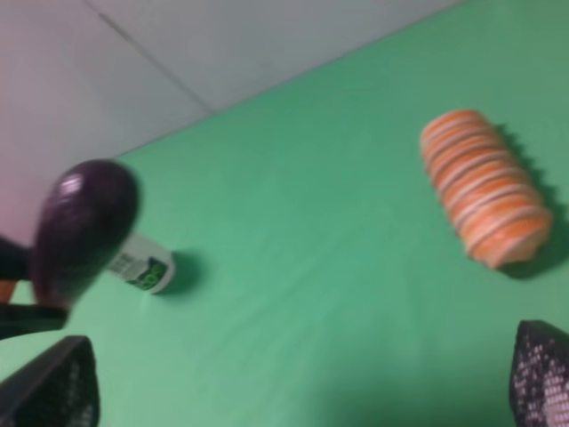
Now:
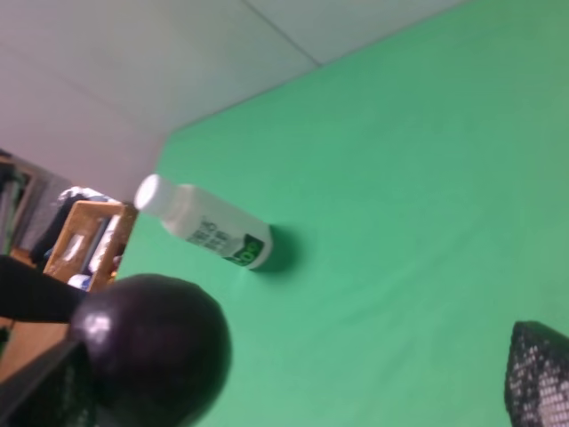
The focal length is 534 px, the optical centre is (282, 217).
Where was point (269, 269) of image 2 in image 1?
[171, 291]
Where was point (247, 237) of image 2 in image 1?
[152, 259]
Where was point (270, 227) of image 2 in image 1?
[173, 253]
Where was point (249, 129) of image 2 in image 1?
[147, 170]
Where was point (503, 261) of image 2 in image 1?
[376, 255]
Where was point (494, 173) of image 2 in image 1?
[365, 189]
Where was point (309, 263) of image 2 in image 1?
[212, 280]
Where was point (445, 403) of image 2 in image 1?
[336, 374]
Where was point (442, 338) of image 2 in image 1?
[331, 323]
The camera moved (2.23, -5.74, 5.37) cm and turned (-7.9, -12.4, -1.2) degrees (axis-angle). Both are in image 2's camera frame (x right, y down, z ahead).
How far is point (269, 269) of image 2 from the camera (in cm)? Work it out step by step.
Same point in image 1: (171, 291)
Lens distortion: small
Corrected for the turn = (171, 291) rotated by (7.9, 12.4, 1.2) degrees = (288, 215)
Shift in y = 215 − 269 = -54 px
Pixels from centre = 215 − 217 = -2 px
Depth = (focal length × move down − pixels from centre × move ahead) ÷ shift = (534 × (-5.74) − (-2) × 5.37) ÷ (-54) = (-3065.16 − (-10.74)) ÷ (-54) = -3054.42 ÷ (-54) = 56.6 cm
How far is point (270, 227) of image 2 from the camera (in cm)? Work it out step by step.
Same point in image 1: (173, 253)
Lens distortion: small
Corrected for the turn = (173, 253) rotated by (7.9, 12.4, 1.2) degrees = (290, 178)
Shift in y = 178 − 227 = -49 px
Pixels from centre = 178 − 217 = -39 px
Depth = (focal length × move down − pixels from centre × move ahead) ÷ shift = (534 × (-5.74) − (-39) × 5.37) ÷ (-49) = (-3065.16 − (-209.43)) ÷ (-49) = -2855.73 ÷ (-49) = 58.3 cm
